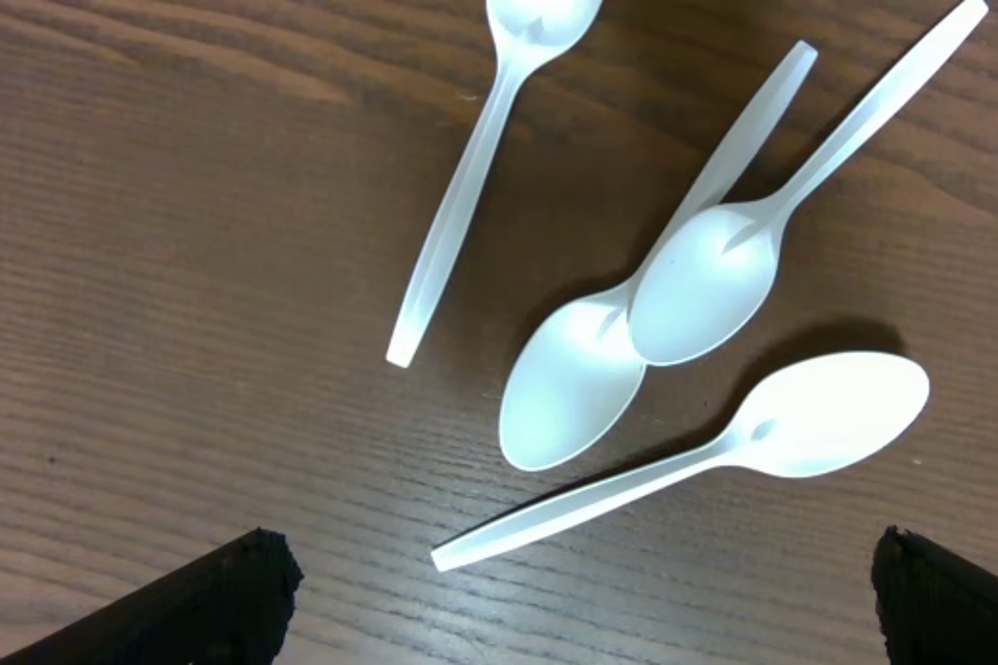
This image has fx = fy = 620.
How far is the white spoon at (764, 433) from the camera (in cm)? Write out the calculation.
Actual size ~ 15.7 cm
Edge pixels: (463, 534), (928, 379)
Size in pixels = sqrt((928 - 463)**2 + (534 - 379)**2) = 490 px
Depth = focal length * actual size / size in pixels = 620 * 15.7 / 490 = 19.9 cm
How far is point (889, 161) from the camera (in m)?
0.21
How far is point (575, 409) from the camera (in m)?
0.20
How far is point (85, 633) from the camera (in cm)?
6.2
